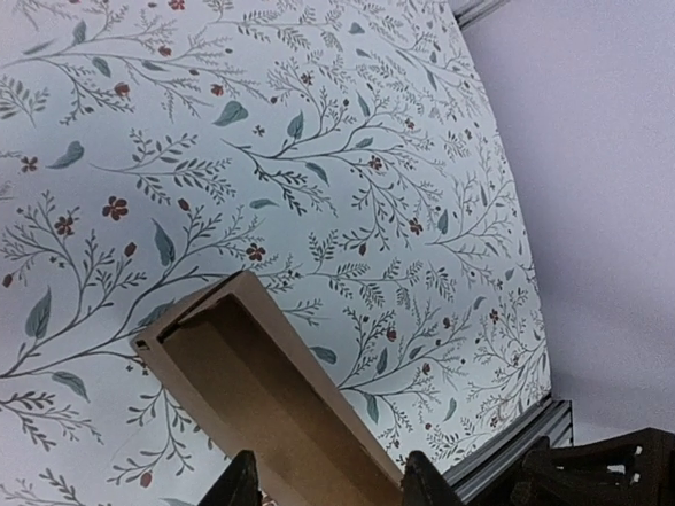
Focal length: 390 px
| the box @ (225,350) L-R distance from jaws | left 45 millimetres |
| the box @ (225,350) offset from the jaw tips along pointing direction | 68 millimetres |
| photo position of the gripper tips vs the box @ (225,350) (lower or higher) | lower |
